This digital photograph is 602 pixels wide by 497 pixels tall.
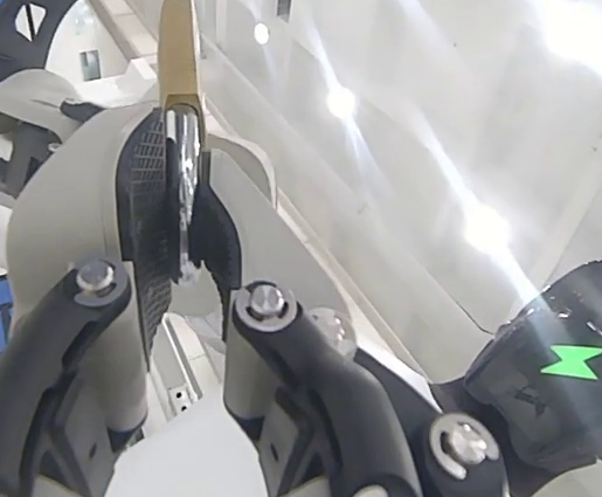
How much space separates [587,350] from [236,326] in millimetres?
641

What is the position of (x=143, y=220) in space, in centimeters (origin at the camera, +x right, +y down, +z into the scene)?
(-3.0, -0.5, 10.6)

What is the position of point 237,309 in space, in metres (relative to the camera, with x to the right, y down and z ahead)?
(-0.010, 0.010, 0.094)

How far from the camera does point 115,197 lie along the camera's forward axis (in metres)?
0.101

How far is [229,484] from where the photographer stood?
486mm

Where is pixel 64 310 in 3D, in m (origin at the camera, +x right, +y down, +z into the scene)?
(-0.036, 0.010, 0.083)

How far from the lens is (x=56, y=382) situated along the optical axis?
0.258 ft

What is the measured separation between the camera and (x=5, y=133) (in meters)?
0.187

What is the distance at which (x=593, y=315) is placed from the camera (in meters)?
0.657

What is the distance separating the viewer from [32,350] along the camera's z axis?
0.077m

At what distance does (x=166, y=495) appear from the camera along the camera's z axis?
478 mm

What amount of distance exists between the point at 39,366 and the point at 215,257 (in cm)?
4.5

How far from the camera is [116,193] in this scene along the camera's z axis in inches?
4.01

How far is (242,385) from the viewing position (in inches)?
3.87

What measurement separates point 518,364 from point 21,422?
673mm
